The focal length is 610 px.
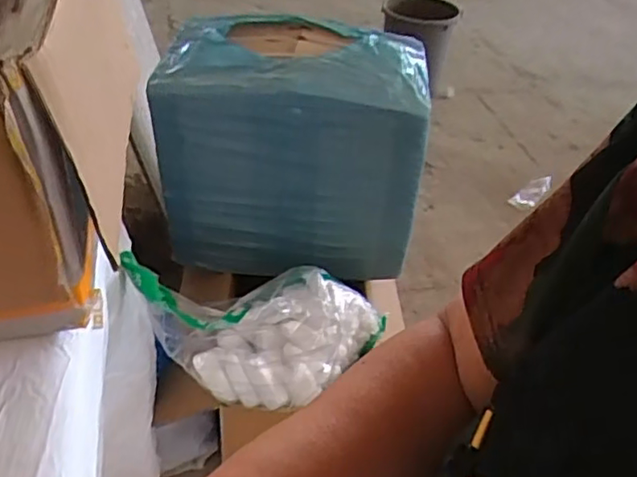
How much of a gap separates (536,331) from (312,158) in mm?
714

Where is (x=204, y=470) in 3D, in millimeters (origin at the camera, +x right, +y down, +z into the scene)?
(-199, 405, 1057)

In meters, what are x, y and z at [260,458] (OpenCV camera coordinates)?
(-0.028, 0.105, 0.291)

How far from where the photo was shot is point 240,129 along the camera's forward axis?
36.39 inches

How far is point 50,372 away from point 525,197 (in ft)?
5.39

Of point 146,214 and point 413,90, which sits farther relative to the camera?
point 146,214

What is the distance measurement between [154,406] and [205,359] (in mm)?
124

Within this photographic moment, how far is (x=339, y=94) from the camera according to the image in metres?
0.89

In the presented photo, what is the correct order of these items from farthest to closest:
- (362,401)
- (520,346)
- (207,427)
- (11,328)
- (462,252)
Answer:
(462,252) → (207,427) → (11,328) → (362,401) → (520,346)

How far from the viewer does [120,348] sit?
797 mm

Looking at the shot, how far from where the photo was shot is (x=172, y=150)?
946 millimetres

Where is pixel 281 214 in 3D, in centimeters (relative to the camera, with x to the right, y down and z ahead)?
(-6.1, -4.1, 101.6)

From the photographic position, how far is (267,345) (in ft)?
3.02

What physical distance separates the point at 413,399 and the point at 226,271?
0.80 m

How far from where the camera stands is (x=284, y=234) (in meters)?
1.03

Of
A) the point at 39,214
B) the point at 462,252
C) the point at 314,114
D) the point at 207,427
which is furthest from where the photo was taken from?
the point at 462,252

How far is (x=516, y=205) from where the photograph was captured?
183.9 cm

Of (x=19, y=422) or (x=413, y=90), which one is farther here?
(x=413, y=90)

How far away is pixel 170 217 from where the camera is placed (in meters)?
1.01

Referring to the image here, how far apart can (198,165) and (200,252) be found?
178 millimetres

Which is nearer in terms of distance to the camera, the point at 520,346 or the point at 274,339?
the point at 520,346

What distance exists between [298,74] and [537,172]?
1491 mm

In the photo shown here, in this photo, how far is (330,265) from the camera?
3.562 feet
